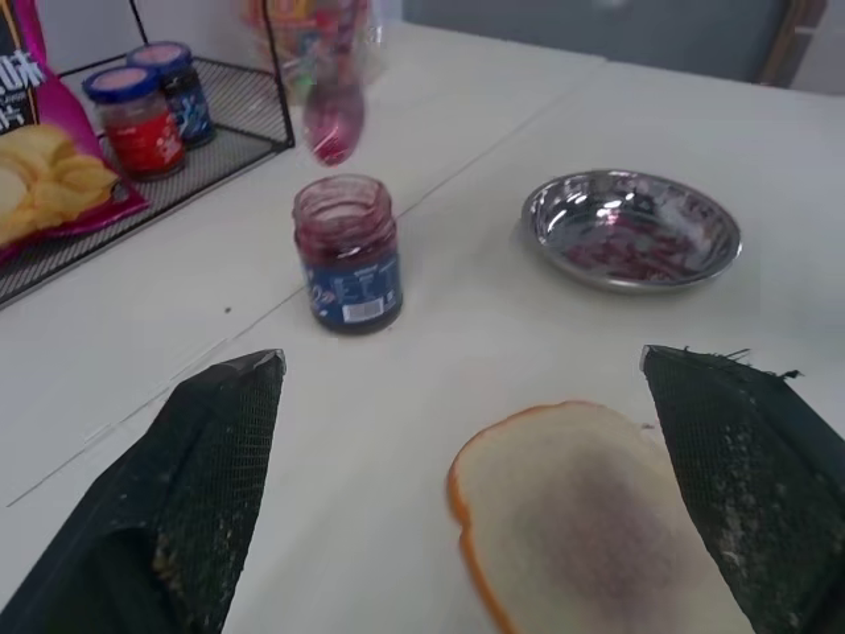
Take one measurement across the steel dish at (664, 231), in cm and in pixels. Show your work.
Physical size ≈ 13.5 cm
Opposite edges: (527, 231), (740, 231)
Size in pixels = 740 - 527 = 213 px
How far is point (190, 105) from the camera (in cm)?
50.8
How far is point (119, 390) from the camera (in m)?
0.305
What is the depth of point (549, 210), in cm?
38.4
